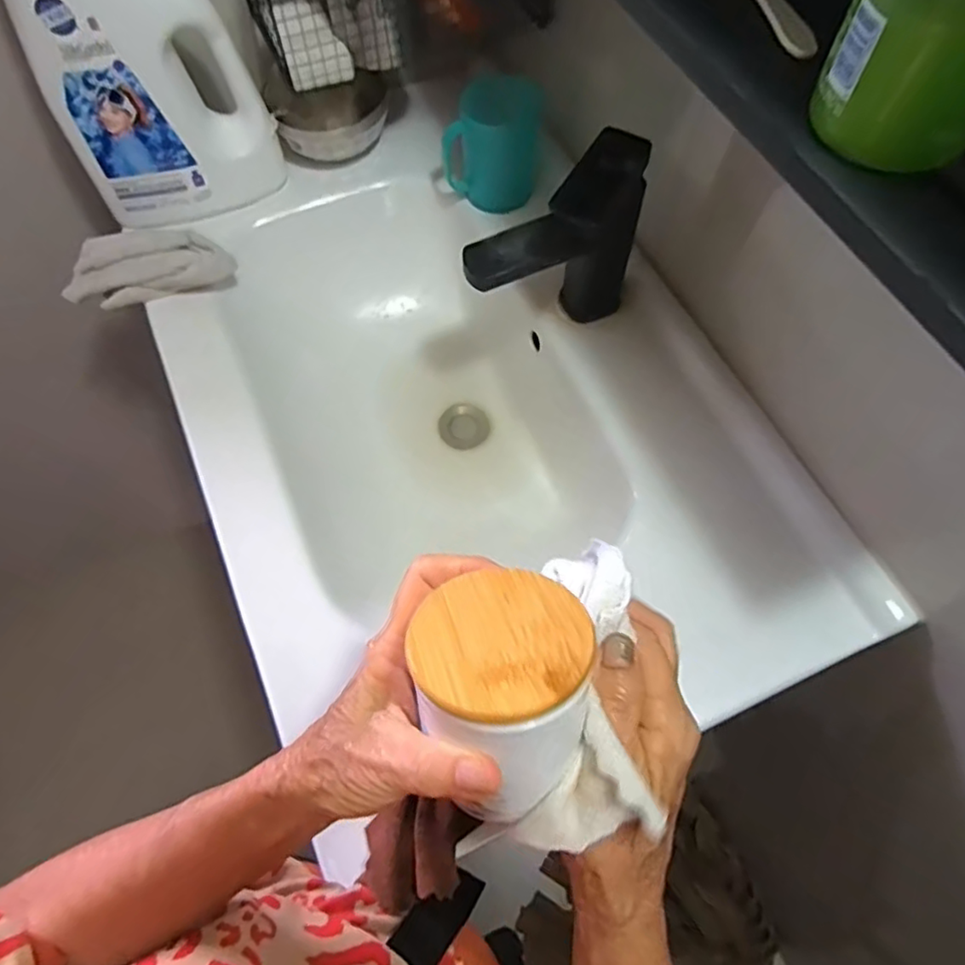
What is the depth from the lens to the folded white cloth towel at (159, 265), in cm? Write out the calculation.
Edge pixels: (61, 295), (235, 260)
True size across the line of sight ≈ 17.7 cm
Size in pixels = √((235 − 61)² + (295 − 260)²) = 177 px
Focal length ≈ 620 px
Depth = focal length × true size / size in pixels = 620 × 17.7 / 177 = 62.0 cm
